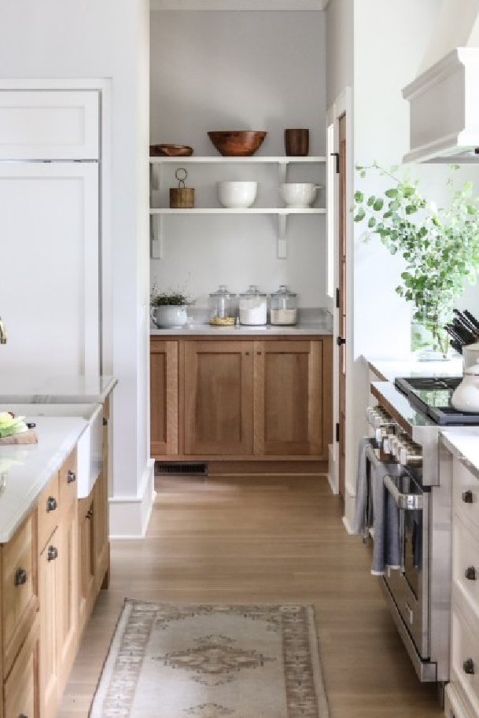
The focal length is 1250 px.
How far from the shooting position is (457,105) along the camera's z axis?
12.4ft

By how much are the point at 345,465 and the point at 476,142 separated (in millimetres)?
2756

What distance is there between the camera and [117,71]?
5.65 m

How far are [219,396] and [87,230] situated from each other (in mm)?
1771

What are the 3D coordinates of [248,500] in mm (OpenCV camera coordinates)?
(46, 746, 6651)

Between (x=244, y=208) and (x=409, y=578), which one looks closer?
(x=409, y=578)

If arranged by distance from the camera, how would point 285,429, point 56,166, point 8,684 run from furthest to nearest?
1. point 285,429
2. point 56,166
3. point 8,684

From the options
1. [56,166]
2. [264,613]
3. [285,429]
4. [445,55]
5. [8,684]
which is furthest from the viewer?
[285,429]

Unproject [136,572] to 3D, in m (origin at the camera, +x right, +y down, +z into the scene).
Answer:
(-0.43, 0.90, 5.30)

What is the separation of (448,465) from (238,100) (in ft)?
14.3

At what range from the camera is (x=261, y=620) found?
4641 mm

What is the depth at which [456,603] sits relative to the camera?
12.0ft

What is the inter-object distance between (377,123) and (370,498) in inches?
74.8

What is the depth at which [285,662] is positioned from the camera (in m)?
4.22

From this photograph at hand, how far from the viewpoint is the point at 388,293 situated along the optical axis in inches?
222

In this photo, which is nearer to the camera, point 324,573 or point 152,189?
point 324,573

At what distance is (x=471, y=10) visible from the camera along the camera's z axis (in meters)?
3.80

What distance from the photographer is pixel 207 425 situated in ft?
23.6

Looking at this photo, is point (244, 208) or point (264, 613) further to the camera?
point (244, 208)

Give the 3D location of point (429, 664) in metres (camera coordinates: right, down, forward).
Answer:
(0.57, 0.91, 3.79)

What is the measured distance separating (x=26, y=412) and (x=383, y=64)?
2495 millimetres

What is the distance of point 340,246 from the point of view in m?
6.45

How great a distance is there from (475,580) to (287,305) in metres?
4.26
